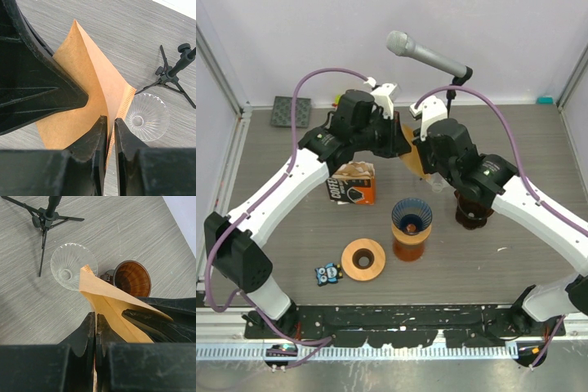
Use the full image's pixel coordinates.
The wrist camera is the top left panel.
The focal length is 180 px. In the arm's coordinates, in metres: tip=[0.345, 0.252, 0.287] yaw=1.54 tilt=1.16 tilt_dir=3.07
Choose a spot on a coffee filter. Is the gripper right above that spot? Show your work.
Coffee filter: at (86, 78)
Spot straight below the gripper: (110, 121)
Gap right in the picture ≈ -0.020 m
Gap up in the picture ≈ 0.030 m
Picture right, in the arm's axes = (cos(yaw), sin(yaw)) = (cos(1.54), sin(1.54)) = (0.031, 1.000)
Picture up, in the arm's axes = (-sin(yaw), cos(yaw)) = (-1.000, 0.031)
Move = gap right * picture right + gap up * picture up = -0.020 * (0.031, 1.000) + 0.030 * (-1.000, 0.031) = (-0.031, -0.019) m
Goal = tip + move = (0.345, 0.252) + (-0.031, -0.019) = (0.314, 0.233) m
Distance to move = sqrt((-0.031)^2 + (-0.019)^2) = 0.036 m
Lined up (within 0.02 m)? 0.036 >= 0.02, so no
